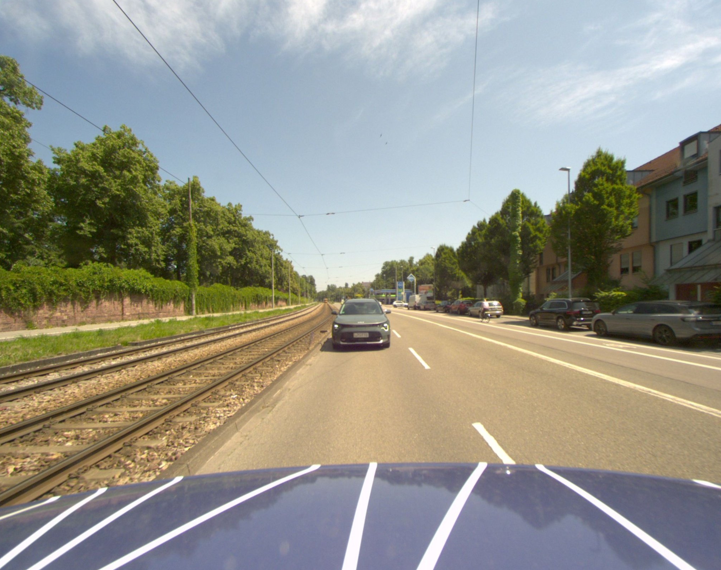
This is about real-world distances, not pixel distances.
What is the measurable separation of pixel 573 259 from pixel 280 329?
65.2 ft

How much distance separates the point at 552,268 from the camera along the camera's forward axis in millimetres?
33097

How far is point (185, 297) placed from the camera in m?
29.0

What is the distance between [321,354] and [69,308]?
652 inches

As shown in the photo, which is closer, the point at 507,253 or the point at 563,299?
the point at 563,299

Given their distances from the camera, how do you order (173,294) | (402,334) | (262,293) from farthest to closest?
(262,293)
(173,294)
(402,334)

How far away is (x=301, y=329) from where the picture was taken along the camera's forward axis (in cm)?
1920

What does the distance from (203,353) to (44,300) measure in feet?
40.5

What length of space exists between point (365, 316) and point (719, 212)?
742 inches

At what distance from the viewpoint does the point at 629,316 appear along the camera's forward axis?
12.2 meters

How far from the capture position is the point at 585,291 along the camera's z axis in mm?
20363

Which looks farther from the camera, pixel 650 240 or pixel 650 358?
pixel 650 240

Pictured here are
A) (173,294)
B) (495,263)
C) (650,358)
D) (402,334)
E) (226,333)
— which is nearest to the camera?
(650,358)

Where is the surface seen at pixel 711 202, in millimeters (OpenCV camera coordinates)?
(17786, -4117, 15855)

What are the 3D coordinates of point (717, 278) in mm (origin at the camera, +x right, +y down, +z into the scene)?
(15351, -249, 13251)

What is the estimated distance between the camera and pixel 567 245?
20.8 meters

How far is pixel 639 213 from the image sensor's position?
70.2 ft

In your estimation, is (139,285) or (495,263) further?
(495,263)

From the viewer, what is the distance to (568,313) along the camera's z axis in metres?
16.0

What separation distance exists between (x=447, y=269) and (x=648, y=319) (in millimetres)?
35698

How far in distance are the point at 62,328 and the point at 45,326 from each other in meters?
0.84

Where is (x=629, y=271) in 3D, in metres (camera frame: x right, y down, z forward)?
(19.23, -0.91, 22.34)

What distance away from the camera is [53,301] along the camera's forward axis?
56.2ft
